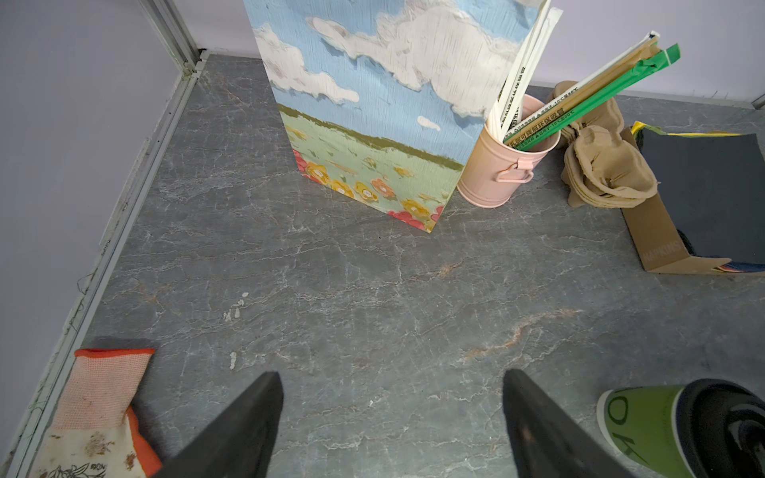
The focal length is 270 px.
**Question:** how far do my fingers have to go to hit the pink bucket at (x=496, y=173), each way
a: left 14.2 cm; up 0.0 cm; forward 27.3 cm
b: right 14.2 cm; up 0.0 cm; forward 27.3 cm
**Answer:** b

